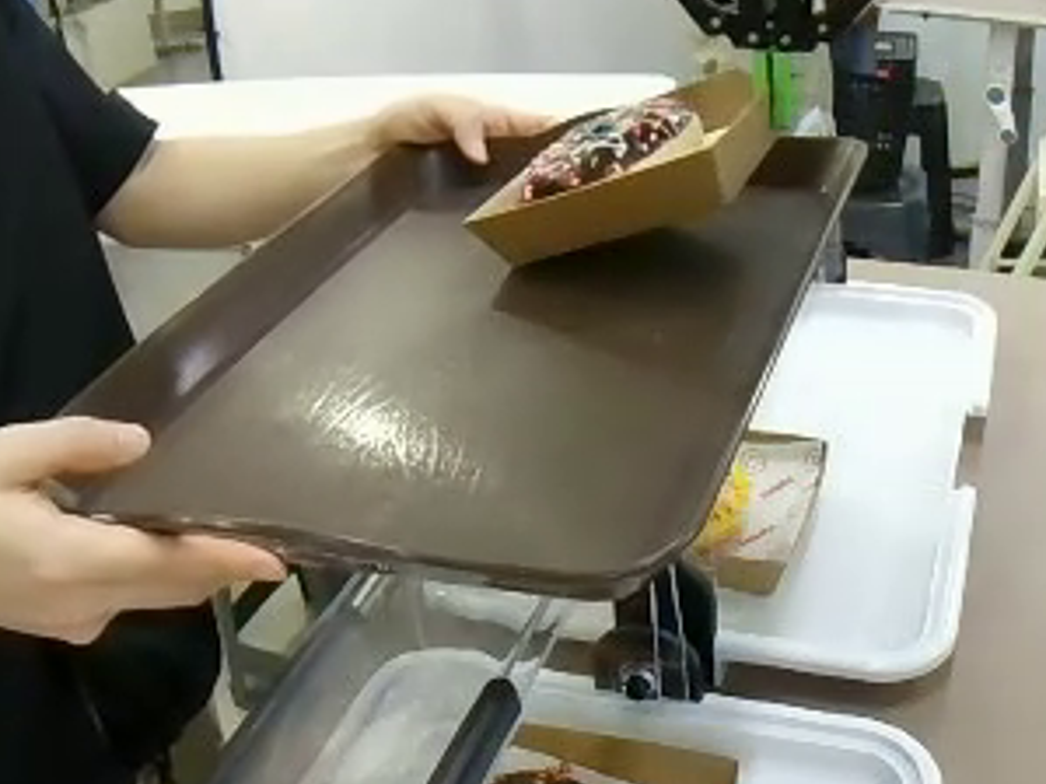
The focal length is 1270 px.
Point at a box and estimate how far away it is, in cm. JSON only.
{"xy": [687, 187], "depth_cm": 55.6}
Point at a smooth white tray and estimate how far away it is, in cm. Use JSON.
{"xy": [883, 372], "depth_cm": 92.5}
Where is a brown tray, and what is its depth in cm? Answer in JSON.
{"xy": [383, 397], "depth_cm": 50.9}
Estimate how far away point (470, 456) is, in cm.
46.7
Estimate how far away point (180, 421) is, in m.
0.505
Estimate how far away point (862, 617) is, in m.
0.711
